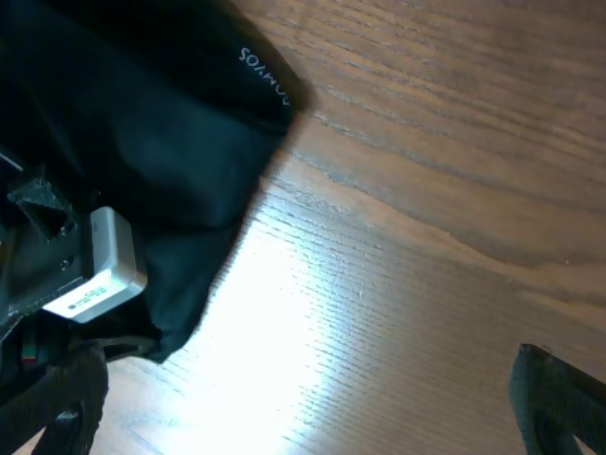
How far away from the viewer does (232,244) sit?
26.3 centimetres

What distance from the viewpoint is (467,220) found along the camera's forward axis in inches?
8.89

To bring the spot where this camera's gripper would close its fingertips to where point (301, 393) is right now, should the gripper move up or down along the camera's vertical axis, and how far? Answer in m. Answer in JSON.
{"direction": "down", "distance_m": 0.079}

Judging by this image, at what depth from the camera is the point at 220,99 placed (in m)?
0.23

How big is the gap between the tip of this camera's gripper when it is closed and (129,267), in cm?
12.5

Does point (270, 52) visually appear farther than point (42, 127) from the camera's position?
No

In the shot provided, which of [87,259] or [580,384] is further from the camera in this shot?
[87,259]

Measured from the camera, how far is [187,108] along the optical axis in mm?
229

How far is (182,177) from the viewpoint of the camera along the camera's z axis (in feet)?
0.80

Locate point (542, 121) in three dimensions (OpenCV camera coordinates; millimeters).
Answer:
(121, -53, 205)

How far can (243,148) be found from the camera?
0.23 m

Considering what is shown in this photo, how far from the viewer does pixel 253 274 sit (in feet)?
0.87

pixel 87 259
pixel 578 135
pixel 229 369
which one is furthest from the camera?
pixel 229 369

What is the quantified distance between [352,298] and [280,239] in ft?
0.19

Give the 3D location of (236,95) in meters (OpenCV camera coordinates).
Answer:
(-0.037, -0.073, 0.228)

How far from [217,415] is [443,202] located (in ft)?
0.72

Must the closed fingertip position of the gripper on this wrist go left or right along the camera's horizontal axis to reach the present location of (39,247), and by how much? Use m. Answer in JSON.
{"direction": "left", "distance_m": 0.127}

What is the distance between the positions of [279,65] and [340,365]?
18.9 centimetres

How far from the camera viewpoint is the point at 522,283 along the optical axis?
0.747 feet

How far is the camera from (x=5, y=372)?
189mm

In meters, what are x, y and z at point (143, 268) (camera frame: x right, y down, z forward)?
(-0.079, 0.020, 0.202)

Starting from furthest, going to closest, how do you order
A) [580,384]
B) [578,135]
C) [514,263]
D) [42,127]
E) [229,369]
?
1. [229,369]
2. [42,127]
3. [514,263]
4. [578,135]
5. [580,384]

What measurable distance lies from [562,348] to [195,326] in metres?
0.23

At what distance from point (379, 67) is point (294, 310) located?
0.503 feet

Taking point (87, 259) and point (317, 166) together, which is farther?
point (317, 166)

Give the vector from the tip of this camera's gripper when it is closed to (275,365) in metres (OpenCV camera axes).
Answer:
(-0.019, 0.060, 0.184)

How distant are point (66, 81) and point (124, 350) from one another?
0.557 ft
